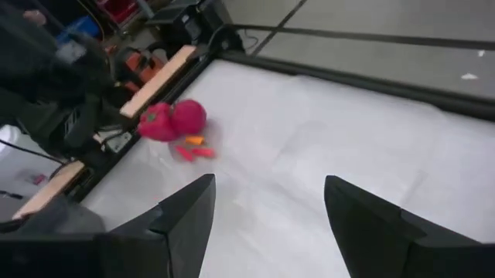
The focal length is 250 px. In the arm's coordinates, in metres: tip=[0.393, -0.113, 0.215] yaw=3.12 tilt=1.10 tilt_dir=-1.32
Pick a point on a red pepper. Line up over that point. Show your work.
Red pepper: pixel (155, 128)
Where the gripper would land: (356, 273)
Error right in the image ≈ -0.279 m
Error up in the image ≈ 0.253 m
Image right, in the arm's axes = (cos(yaw), sin(yaw)) = (cos(3.12), sin(3.12)) = (-1.000, 0.022)
Image up, in the arm's axes = (-sin(yaw), cos(yaw)) = (-0.022, -1.000)
Move = error right × image right + error up × image up = -0.279 × (-1.000, 0.022) + 0.253 × (-0.022, -1.000) = (0.273, -0.259) m
Goal = tip + move = (0.393, -0.113) + (0.273, -0.259) = (0.666, -0.372) m
Distance to move = √(0.273² + (-0.259)²) = 0.376 m
Lined up already (within 0.02 m)? 0.376 ≥ 0.02, so no
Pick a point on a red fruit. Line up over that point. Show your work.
Red fruit: pixel (188, 116)
Where the gripper would land: (356, 273)
Error right in the image ≈ -0.215 m
Error up in the image ≈ 0.263 m
Image right, in the arm's axes = (cos(yaw), sin(yaw)) = (cos(3.12), sin(3.12)) = (-1.000, 0.022)
Image up, in the arm's axes = (-sin(yaw), cos(yaw)) = (-0.022, -1.000)
Move = error right × image right + error up × image up = -0.215 × (-1.000, 0.022) + 0.263 × (-0.022, -1.000) = (0.209, -0.268) m
Goal = tip + move = (0.393, -0.113) + (0.209, -0.268) = (0.602, -0.381) m
Distance to move = √(0.209² + (-0.268)²) = 0.340 m
Lined up already (within 0.02 m)? 0.340 ≥ 0.02, so no
